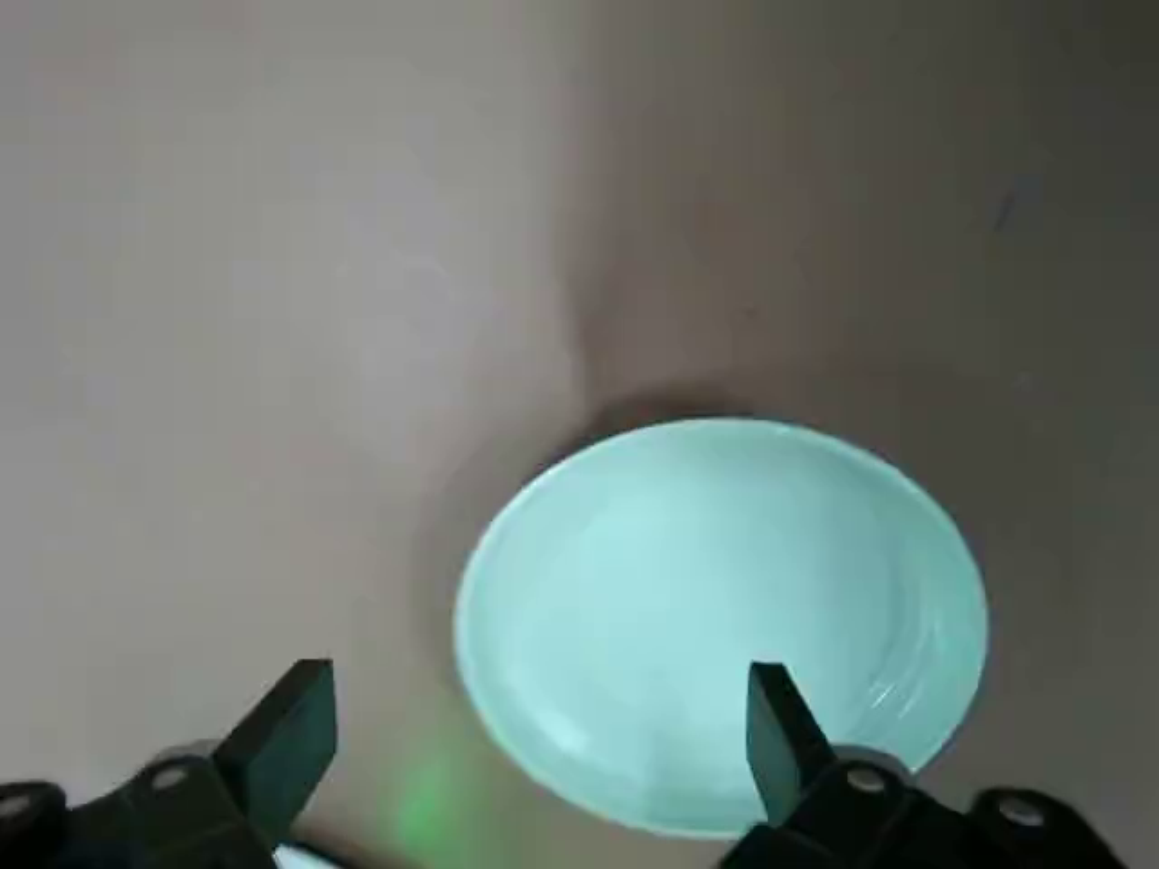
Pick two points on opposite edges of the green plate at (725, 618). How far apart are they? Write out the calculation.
Actual size ≈ 20.2 cm
Edges: (475, 709), (958, 534)
Size in the image = √((958 - 475)² + (709 - 534)²) = 514 px
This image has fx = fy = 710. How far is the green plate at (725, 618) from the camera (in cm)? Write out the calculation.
Distance from the camera = focal length × actual size / size in the image = 710 × 20.2 / 514 = 27.9 cm
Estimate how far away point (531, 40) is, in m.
0.212
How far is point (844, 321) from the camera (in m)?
0.237
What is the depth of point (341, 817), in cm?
36.7
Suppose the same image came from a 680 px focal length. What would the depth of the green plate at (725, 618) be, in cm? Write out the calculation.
Distance from the camera = focal length × actual size / size in the image = 680 × 20.2 / 514 = 26.7 cm
